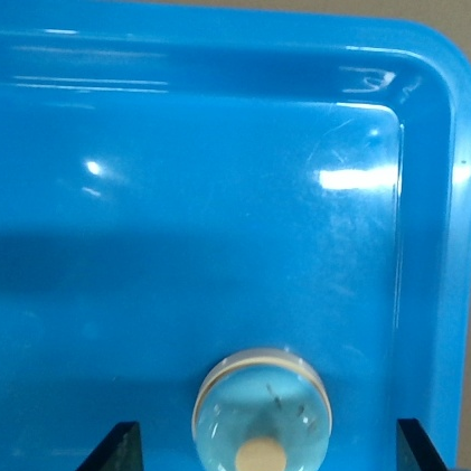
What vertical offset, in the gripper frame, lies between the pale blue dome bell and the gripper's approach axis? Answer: 8 mm down.
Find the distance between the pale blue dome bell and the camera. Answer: Around 172 mm.
